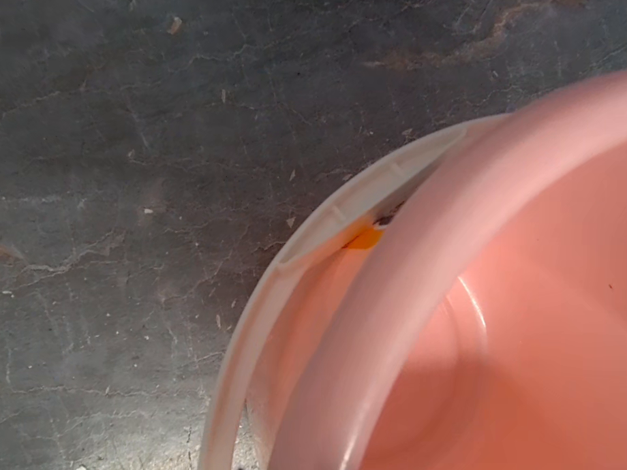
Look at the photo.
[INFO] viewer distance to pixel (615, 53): 34.2cm
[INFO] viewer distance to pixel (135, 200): 23.6cm
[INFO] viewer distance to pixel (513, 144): 7.7cm
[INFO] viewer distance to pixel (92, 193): 22.9cm
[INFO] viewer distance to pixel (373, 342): 7.4cm
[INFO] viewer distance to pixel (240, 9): 25.5cm
